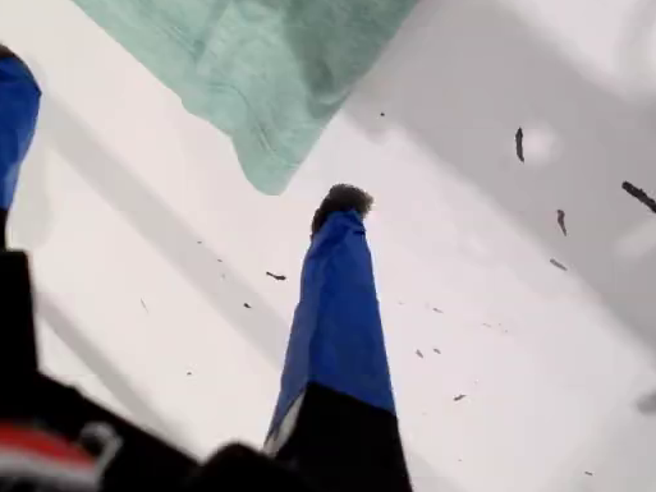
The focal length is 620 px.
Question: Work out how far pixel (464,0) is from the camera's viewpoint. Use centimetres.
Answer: 18.6 cm

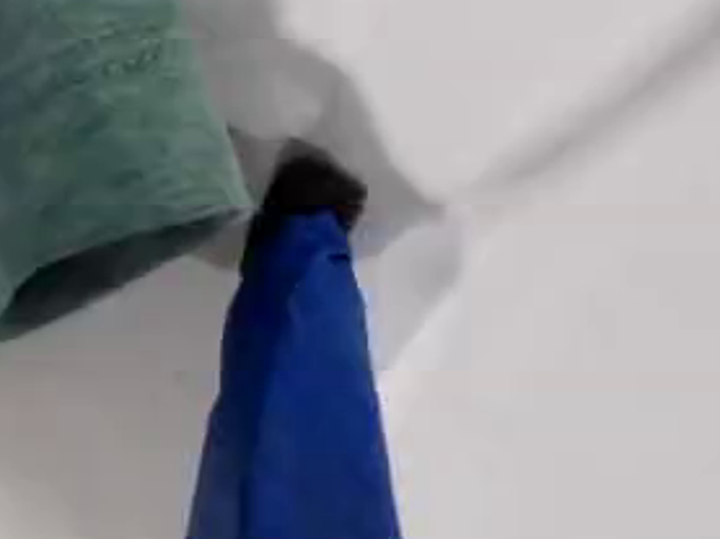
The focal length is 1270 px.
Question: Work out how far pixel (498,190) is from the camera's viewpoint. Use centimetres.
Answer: 16.8 cm

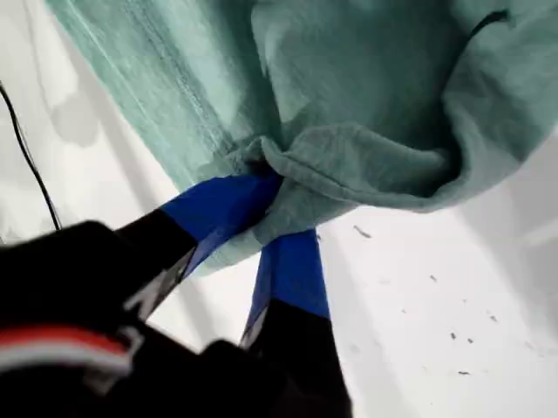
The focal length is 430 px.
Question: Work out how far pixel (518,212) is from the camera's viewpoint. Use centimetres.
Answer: 19.5 cm

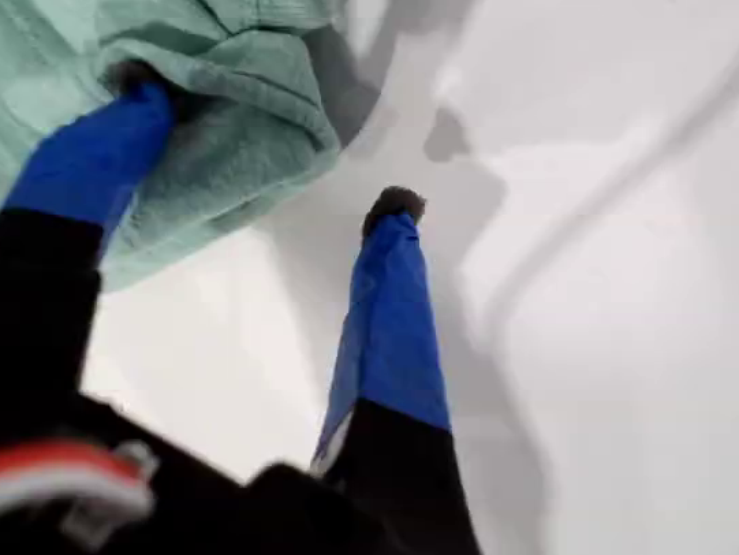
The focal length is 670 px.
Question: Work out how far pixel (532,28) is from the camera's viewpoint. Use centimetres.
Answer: 16.0 cm

